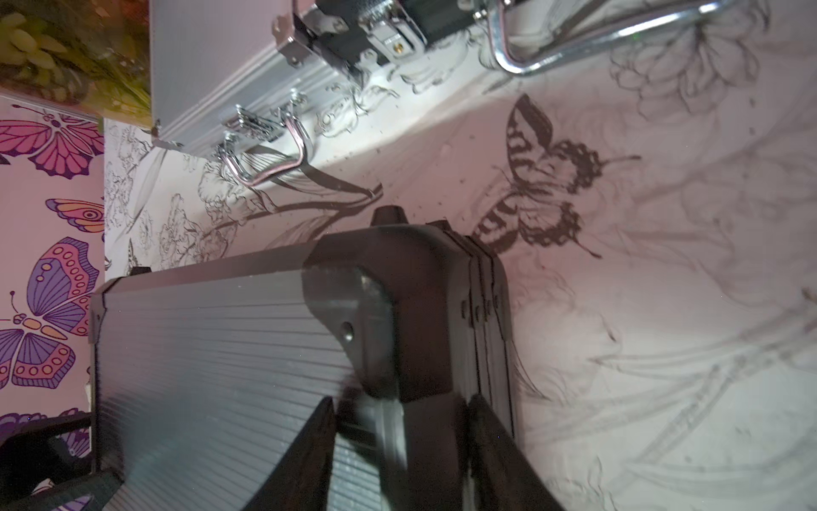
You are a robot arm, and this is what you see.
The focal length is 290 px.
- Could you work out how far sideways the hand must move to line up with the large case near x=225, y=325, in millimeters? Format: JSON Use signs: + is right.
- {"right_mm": -82}
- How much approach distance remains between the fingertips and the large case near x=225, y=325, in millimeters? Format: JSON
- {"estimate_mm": 41}
